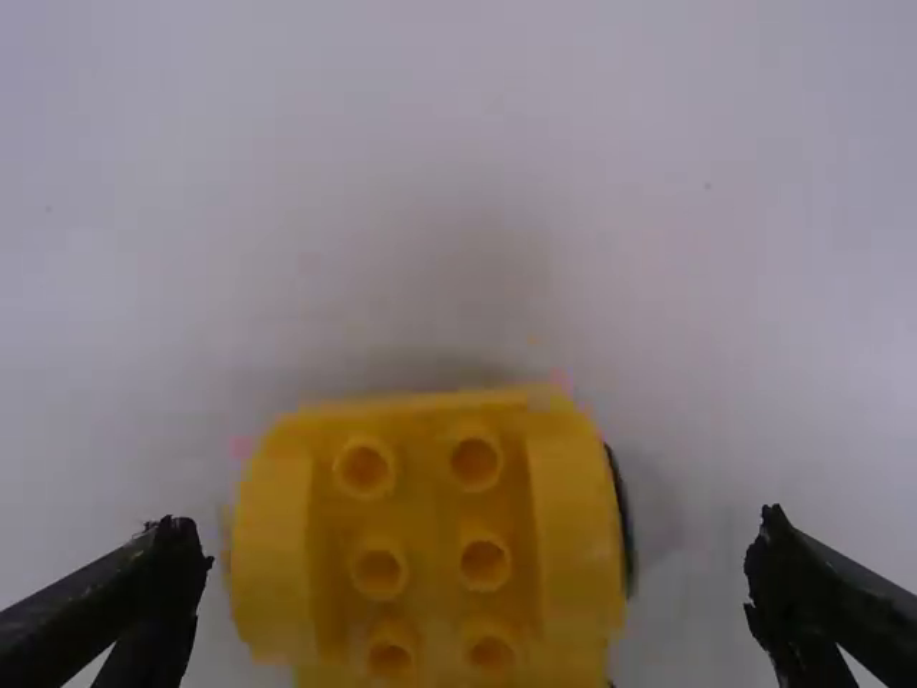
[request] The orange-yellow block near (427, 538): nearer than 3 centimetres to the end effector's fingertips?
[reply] Yes
